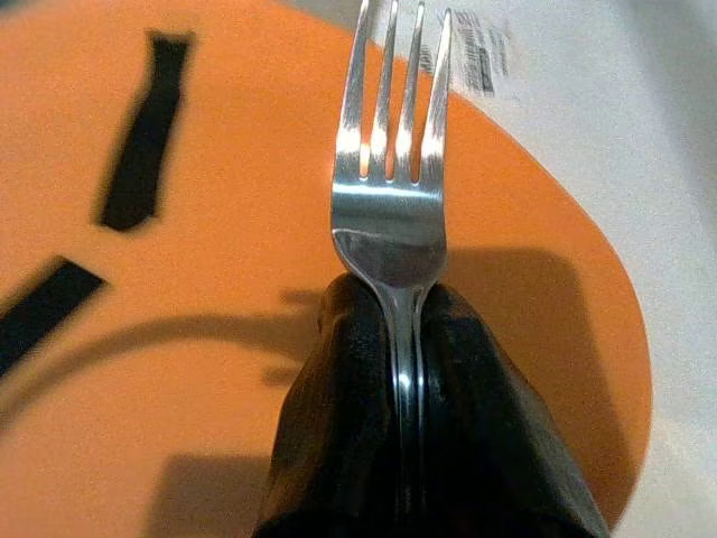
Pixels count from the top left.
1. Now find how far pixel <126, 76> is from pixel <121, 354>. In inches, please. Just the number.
3.9
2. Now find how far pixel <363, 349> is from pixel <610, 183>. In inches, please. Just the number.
5.2
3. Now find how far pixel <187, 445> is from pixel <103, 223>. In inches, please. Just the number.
2.7
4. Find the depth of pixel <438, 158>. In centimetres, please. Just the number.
11.6
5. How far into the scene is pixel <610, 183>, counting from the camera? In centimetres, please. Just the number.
15.8
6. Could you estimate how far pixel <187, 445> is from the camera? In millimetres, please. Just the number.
97
